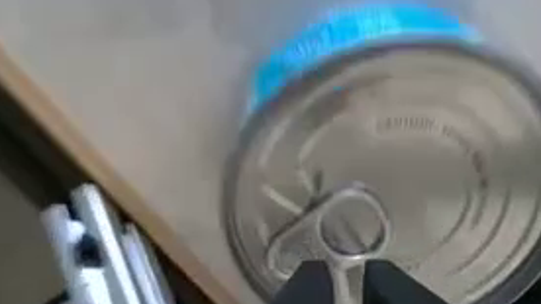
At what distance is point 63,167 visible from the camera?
185 mm

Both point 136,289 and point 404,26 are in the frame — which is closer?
point 404,26

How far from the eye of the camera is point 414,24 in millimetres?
140

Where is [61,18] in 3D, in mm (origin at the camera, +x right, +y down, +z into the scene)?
(-52, -33, 165)

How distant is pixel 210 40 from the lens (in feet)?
0.55

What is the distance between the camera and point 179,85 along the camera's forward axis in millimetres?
172

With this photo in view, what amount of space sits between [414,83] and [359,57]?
0.01m

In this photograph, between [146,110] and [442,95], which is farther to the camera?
[146,110]

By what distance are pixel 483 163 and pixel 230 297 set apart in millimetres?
95

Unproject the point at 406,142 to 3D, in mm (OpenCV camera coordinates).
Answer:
(31, -2, 143)

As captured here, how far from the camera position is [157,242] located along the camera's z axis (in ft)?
0.64

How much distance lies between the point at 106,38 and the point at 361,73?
7.0cm

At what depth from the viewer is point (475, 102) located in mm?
140

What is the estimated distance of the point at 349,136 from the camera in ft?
0.46

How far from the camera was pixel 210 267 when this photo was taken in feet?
0.65

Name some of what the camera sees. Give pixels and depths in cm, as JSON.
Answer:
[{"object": "silver-topped tin", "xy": [400, 177], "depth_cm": 14.6}]

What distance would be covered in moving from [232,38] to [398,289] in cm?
9.5
